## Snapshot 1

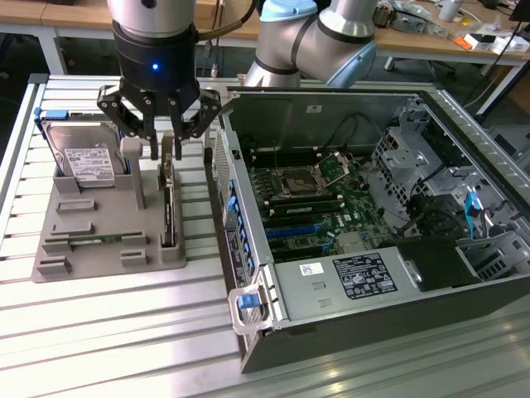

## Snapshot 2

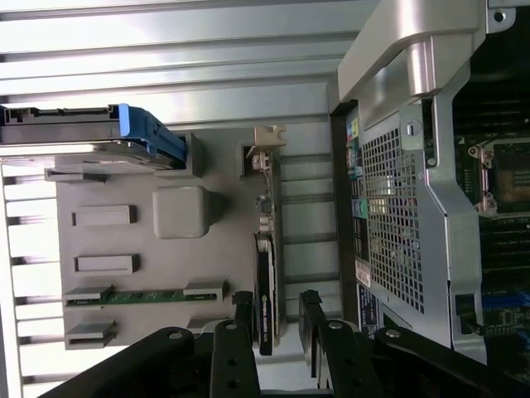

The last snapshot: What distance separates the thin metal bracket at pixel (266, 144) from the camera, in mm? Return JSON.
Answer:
{"value_mm": 197}
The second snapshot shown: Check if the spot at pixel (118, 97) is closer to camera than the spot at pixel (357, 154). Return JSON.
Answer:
{"value": false}
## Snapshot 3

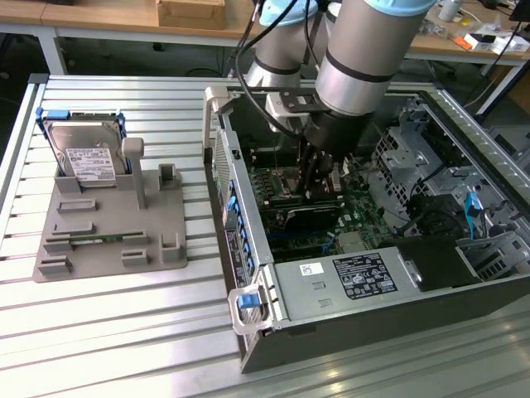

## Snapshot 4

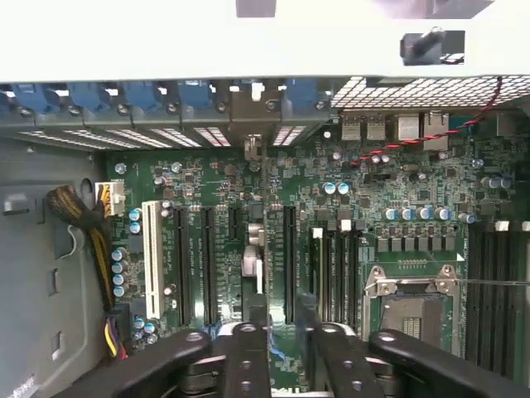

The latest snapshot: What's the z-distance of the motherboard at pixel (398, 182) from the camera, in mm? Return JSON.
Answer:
{"value_mm": 247}
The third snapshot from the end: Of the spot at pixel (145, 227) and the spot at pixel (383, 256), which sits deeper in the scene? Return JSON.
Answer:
{"value": "spot at pixel (145, 227)"}
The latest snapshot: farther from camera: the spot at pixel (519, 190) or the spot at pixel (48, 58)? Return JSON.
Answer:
{"value": "spot at pixel (519, 190)"}
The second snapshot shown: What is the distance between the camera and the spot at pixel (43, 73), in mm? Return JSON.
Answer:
{"value_mm": 323}
